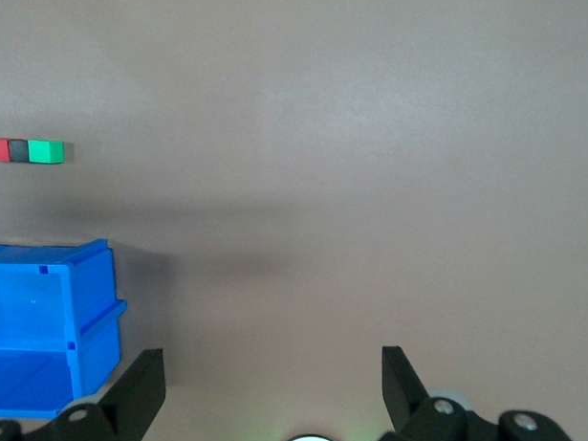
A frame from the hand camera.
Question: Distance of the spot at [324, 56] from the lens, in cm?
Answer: 57.8 centimeters.

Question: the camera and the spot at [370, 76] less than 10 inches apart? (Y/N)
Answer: N.

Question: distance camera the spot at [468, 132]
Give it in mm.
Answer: 586 millimeters.

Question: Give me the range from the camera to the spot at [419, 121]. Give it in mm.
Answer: 588 millimeters.

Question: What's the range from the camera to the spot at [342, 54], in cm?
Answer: 57.6 centimeters.

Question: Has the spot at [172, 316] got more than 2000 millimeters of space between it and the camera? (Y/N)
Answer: N.

